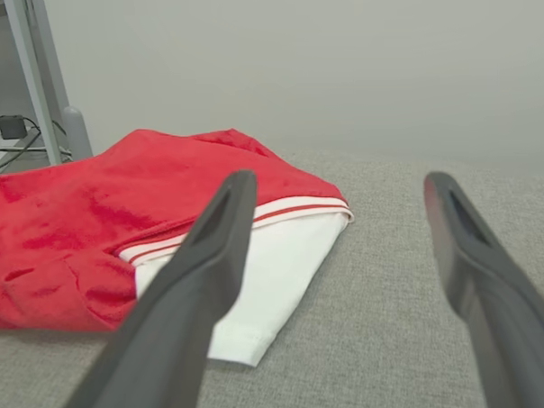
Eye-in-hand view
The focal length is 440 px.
The additional distance from the camera to the spot at (x=167, y=4), beyond the spot at (x=500, y=93), is 12.5 cm.
Between the spot at (x=298, y=82) and the spot at (x=274, y=262), the one lying at greater depth is the spot at (x=298, y=82).
Relative to the camera, the spot at (x=389, y=73) sits at a depth of 66.6 cm.
The vector from the spot at (x=285, y=64) to the spot at (x=274, y=262) has a length of 52.7 cm.
The distance between the camera and the spot at (x=387, y=142) comes out to 73.2 cm.
The spot at (x=387, y=142) and the spot at (x=389, y=73) are 12.3 cm apart.
The segment joining the spot at (x=500, y=93) and the spot at (x=167, y=4) has a length of 55.9 cm.
